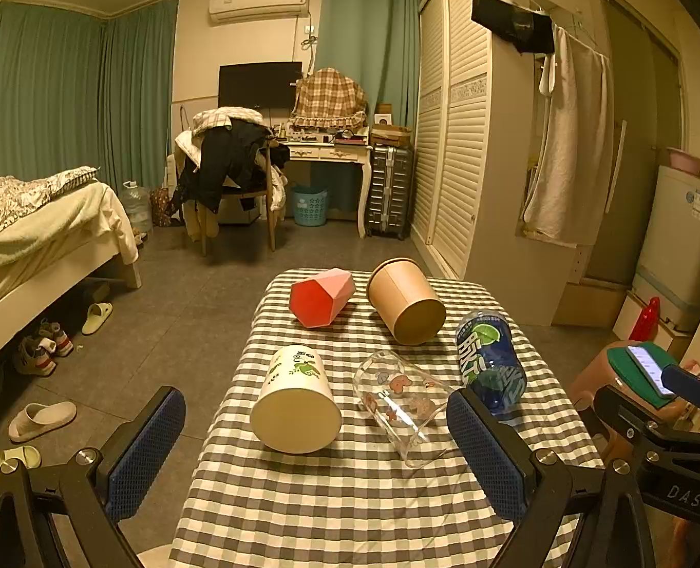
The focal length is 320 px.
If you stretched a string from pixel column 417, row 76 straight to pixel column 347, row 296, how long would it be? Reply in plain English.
Approximately 262 cm.

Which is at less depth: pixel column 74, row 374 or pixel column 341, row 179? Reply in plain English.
Pixel column 74, row 374 is closest.

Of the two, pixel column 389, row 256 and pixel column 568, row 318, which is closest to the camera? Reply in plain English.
Pixel column 568, row 318 is nearer.

